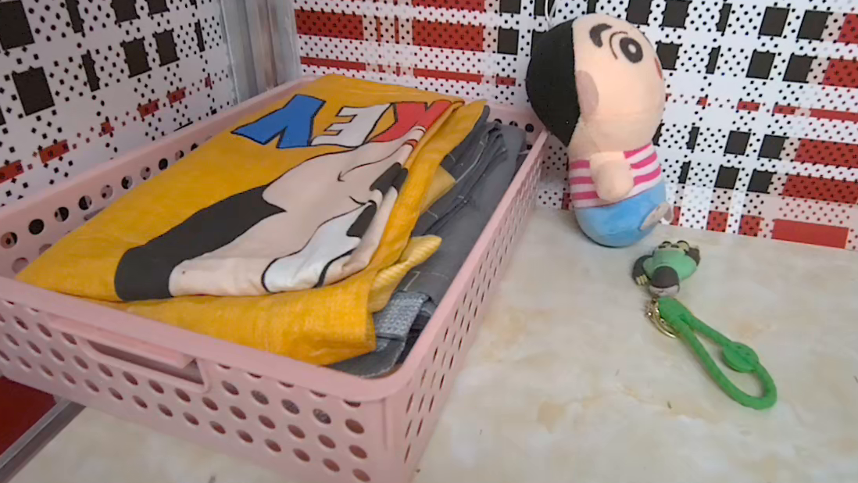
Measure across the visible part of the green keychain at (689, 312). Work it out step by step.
Physical size: about 12.3 cm
Edges: (654, 250), (743, 405)
Size in the image = sqrt((743 - 654)^2 + (405 - 250)^2) = 179 px
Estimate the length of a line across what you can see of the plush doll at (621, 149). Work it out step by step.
Physical size: about 16.1 cm
Edges: (570, 20), (652, 227)
Size in the image = sqrt((652 - 570)^2 + (227 - 20)^2) = 223 px
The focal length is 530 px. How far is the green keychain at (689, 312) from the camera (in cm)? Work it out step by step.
Depth = focal length * physical size / size in the image = 530 * 12.3 / 179 = 36.4 cm
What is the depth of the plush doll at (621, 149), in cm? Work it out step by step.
Depth = focal length * physical size / size in the image = 530 * 16.1 / 223 = 38.3 cm
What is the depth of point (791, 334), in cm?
36.9
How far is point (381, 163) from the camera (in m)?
0.338
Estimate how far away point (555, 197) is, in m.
0.509
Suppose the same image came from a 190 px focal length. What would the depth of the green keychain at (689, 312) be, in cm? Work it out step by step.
Depth = focal length * physical size / size in the image = 190 * 12.3 / 179 = 13.1 cm
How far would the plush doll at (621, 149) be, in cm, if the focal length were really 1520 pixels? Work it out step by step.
Depth = focal length * physical size / size in the image = 1520 * 16.1 / 223 = 109.7 cm
